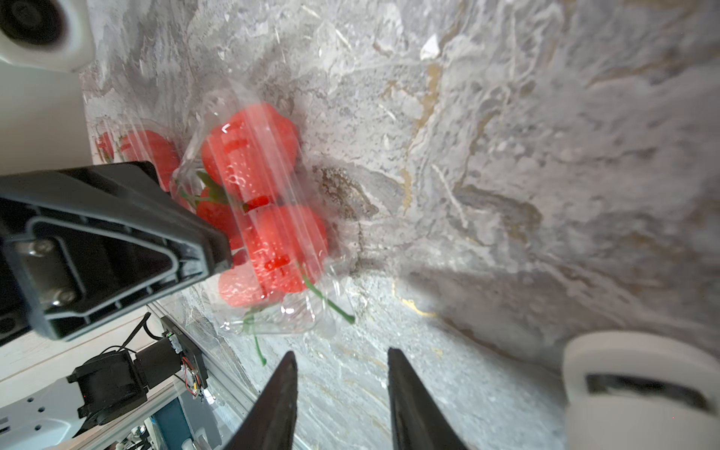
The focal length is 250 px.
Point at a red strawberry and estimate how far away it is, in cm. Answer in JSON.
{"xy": [286, 225], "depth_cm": 11.1}
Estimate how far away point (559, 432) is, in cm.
8.5
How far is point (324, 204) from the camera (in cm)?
12.9
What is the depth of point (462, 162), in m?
0.08
